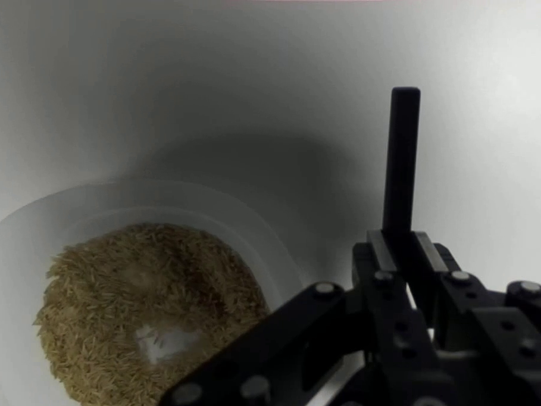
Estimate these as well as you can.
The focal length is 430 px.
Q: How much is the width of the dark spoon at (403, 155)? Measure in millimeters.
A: 10 mm
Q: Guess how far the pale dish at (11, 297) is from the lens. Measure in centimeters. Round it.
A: 29 cm
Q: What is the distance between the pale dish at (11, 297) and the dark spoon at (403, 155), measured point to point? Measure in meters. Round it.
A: 0.28 m
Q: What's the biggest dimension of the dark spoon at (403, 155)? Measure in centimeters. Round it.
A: 5 cm
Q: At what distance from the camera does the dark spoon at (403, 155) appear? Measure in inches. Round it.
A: 6 in
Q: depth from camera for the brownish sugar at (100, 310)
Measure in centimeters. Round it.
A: 29 cm
